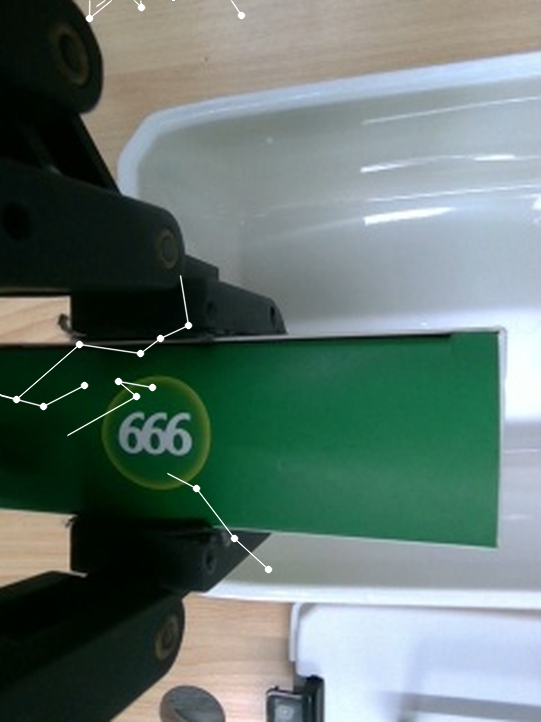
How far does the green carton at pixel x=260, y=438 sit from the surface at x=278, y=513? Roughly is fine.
Close to 12 millimetres.
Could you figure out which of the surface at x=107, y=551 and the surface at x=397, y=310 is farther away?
The surface at x=397, y=310 is further away.
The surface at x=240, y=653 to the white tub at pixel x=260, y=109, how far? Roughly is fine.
They're about 329 millimetres apart.
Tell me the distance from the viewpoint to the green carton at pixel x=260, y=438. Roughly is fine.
It's 77 millimetres away.
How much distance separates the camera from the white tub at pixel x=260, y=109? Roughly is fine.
Roughly 158 millimetres.
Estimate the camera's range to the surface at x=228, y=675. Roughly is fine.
Close to 333 millimetres.
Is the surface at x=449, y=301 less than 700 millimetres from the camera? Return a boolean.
true
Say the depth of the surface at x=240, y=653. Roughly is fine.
329 millimetres from the camera.
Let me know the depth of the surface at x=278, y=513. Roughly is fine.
That's 76 millimetres.
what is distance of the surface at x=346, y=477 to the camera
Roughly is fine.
Estimated at 74 millimetres.
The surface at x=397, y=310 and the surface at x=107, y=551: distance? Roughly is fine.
My estimate is 233 millimetres.
